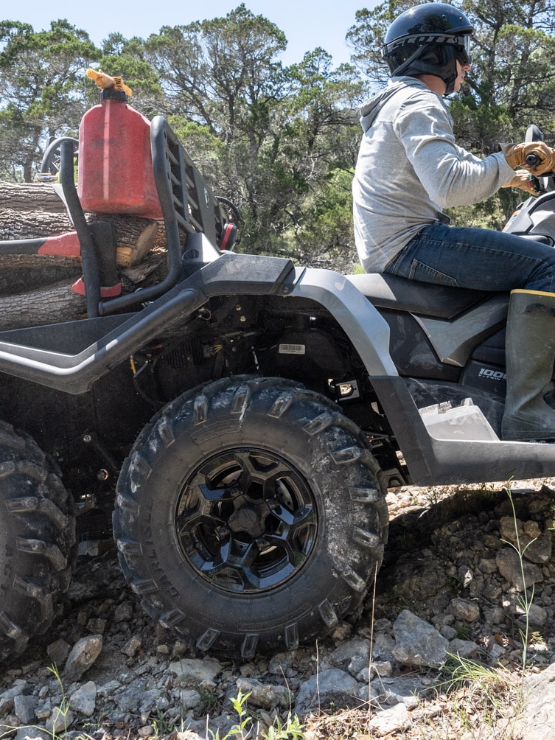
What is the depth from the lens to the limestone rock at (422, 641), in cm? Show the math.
Edges: (409, 610), (409, 666)
Physical size across the line of sight ≈ 18.8 cm
Size in the image = 666 − 610 = 56 px
Focal length ≈ 700 px
Distance = focal length × physical size ÷ size in the image = 700 × 18.8 ÷ 56 = 235.0 cm
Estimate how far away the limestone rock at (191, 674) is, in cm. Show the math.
Edges: (167, 669), (221, 669)
Physical size across the line of sight ≈ 18.5 cm
Size in the image = 221 − 167 = 54 px
Distance = focal length × physical size ÷ size in the image = 700 × 18.5 ÷ 54 = 239.8 cm
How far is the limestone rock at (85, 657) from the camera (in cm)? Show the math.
Edges: (97, 634), (67, 678)
Physical size across the line of sight ≈ 19.1 cm
Size in the image = √((97 − 67)² + (678 − 634)²) = 53 px
Distance = focal length × physical size ÷ size in the image = 700 × 19.1 ÷ 53 = 252.3 cm
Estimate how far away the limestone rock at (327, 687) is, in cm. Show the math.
Edges: (298, 693), (359, 685)
Physical size across the line of sight ≈ 19.9 cm
Size in the image = √((359 − 298)² + (693 − 685)²) = 62 px
Distance = focal length × physical size ÷ size in the image = 700 × 19.9 ÷ 62 = 224.7 cm
